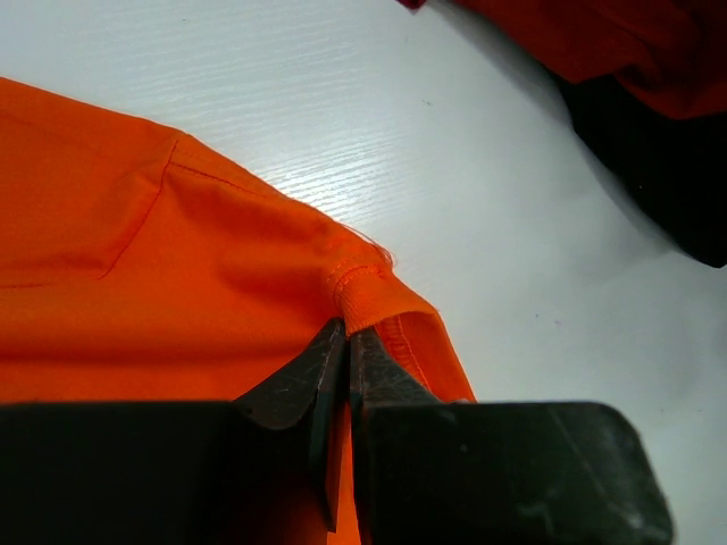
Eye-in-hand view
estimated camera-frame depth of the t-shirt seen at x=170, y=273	18.7 centimetres
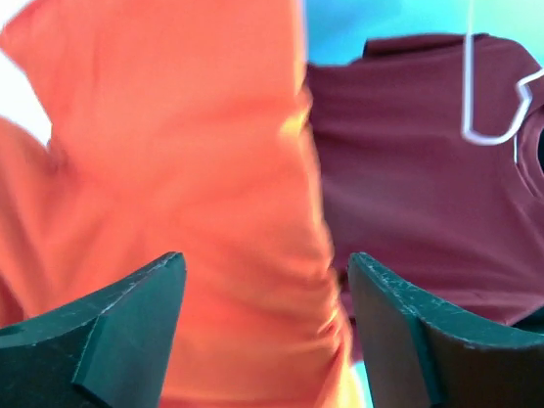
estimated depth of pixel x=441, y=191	48.7 centimetres
